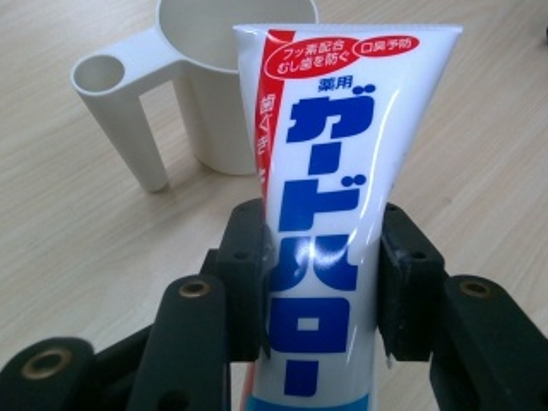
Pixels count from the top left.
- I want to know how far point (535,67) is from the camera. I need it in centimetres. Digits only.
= 31.0
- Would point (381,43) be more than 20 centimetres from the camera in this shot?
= no
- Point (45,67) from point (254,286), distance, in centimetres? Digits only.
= 28.0
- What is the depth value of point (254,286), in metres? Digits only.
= 0.075
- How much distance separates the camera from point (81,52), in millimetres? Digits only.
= 279
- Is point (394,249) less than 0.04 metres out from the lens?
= no
